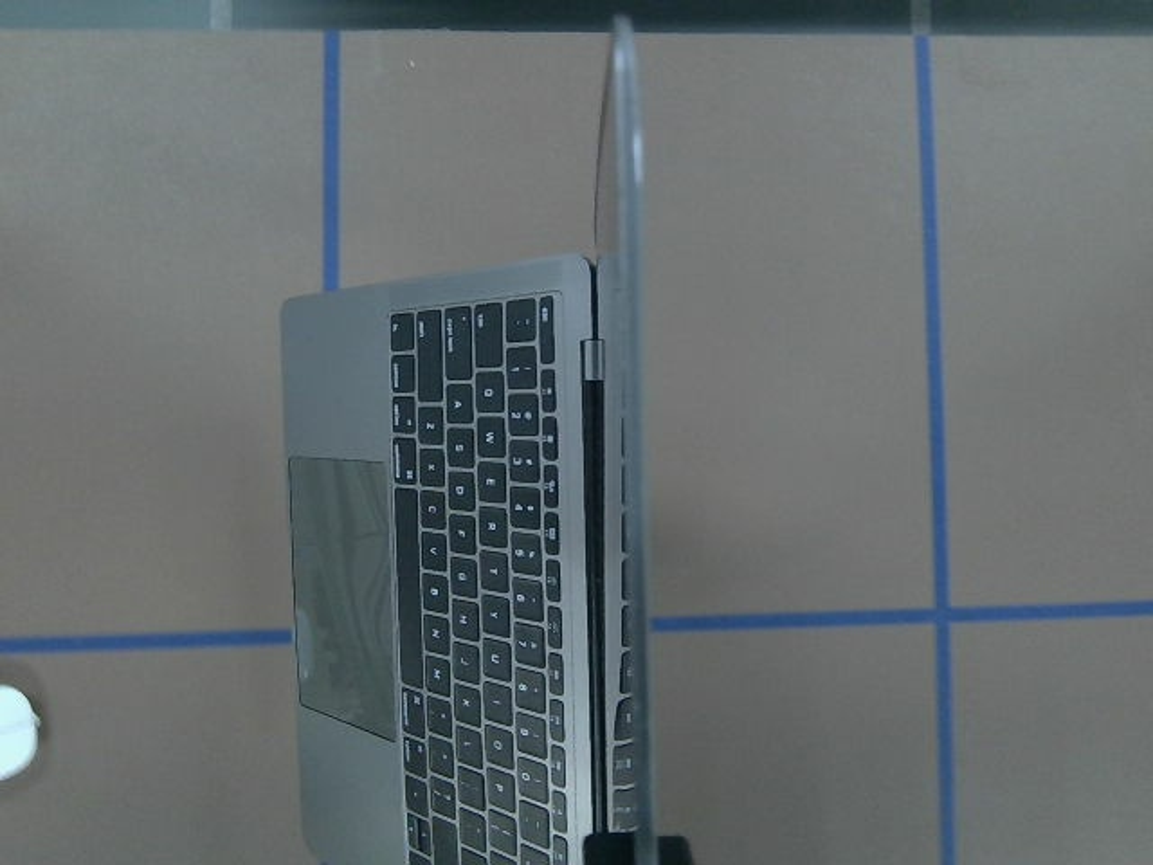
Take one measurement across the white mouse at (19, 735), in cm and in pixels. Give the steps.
Real span: about 4.9 cm
Edges: (19, 692), (19, 772)
Apparent span = 772 - 692 = 80 px
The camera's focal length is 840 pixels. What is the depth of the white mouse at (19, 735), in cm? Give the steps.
Depth = focal length * real span / apparent span = 840 * 4.9 / 80 = 51.5 cm
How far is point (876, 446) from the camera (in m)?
0.558
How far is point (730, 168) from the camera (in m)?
0.564
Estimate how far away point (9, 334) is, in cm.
53.3
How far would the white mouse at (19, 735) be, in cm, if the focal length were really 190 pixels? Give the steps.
Depth = focal length * real span / apparent span = 190 * 4.9 / 80 = 11.6 cm
